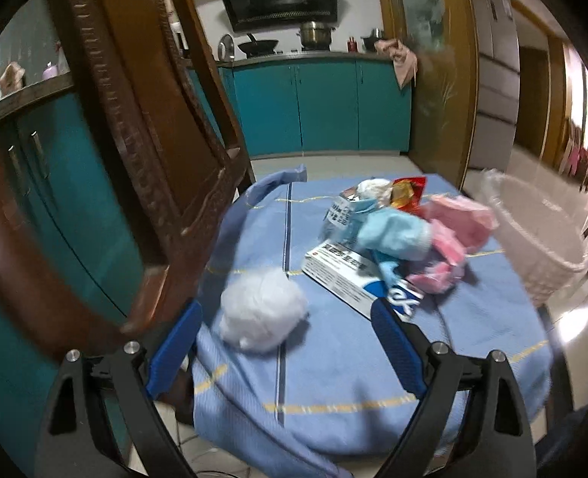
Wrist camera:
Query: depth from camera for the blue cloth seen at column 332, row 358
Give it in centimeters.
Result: About 18.8 centimeters
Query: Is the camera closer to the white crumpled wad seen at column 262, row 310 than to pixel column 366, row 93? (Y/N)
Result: Y
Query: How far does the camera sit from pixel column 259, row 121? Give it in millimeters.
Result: About 1509 millimeters
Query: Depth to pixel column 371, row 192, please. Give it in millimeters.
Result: About 316 millimeters
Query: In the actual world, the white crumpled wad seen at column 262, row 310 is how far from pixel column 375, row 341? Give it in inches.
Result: About 4.4 inches
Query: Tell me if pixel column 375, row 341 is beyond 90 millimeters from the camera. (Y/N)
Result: Y
